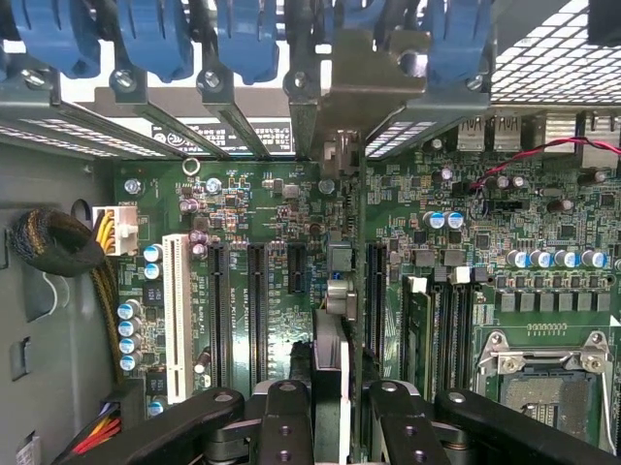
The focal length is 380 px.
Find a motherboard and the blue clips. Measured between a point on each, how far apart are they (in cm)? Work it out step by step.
Motherboard: at (272, 222), depth ~ 19.9 cm
Blue clips: at (242, 39), depth ~ 7.5 cm
Offset across the image ~ 3.2 cm
Depth offset = 19.9 - 7.5 = 12.4 cm
Distance = sqrt(offset across the image**2 + depth offset**2) = sqrt(3.2**2 + 12.4**2) = 12.8 cm
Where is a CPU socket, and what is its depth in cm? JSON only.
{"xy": [544, 387], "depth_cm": 20.7}
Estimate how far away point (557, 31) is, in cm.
9.4
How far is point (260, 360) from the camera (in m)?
0.204
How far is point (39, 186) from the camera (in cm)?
15.1
